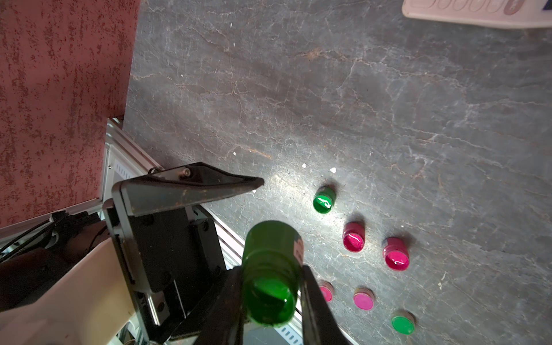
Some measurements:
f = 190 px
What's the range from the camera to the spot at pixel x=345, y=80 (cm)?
About 28.0 cm.
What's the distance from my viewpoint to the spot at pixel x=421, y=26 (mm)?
Maybe 235 mm.
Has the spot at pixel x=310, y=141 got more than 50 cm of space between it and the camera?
nope
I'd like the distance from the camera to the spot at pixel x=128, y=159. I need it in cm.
Maybe 53.9 cm.
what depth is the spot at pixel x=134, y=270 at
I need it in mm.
Around 124 mm.
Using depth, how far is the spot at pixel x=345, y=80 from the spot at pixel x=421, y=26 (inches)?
Estimated: 3.8 in.
